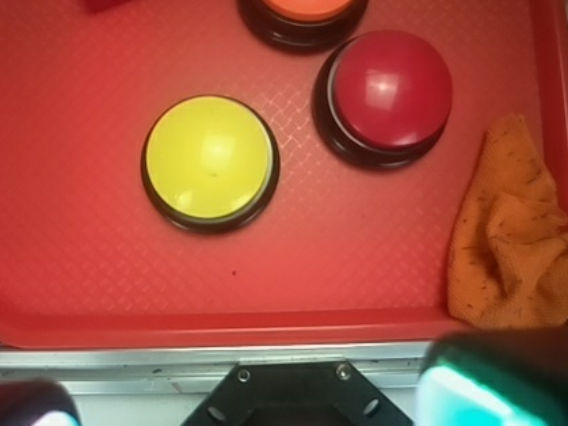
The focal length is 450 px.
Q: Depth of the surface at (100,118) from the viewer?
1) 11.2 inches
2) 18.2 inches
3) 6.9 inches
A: 1) 11.2 inches
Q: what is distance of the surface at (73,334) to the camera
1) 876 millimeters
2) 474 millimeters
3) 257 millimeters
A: 3) 257 millimeters
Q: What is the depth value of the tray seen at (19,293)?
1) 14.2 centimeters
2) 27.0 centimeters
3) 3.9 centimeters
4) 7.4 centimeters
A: 2) 27.0 centimeters
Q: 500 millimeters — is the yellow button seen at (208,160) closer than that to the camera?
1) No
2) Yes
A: 2) Yes
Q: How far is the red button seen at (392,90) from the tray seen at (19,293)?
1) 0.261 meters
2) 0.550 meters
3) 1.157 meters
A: 1) 0.261 meters
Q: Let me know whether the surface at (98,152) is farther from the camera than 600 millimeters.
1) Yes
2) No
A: 2) No
